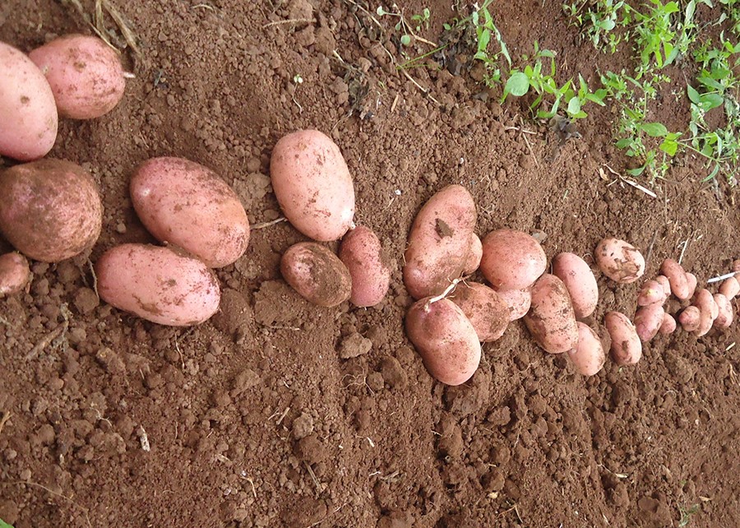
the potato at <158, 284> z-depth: 76.1 cm
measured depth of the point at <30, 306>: 74.8 cm
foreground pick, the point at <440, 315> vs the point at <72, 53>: The point at <72, 53>
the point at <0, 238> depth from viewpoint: 72.8 cm
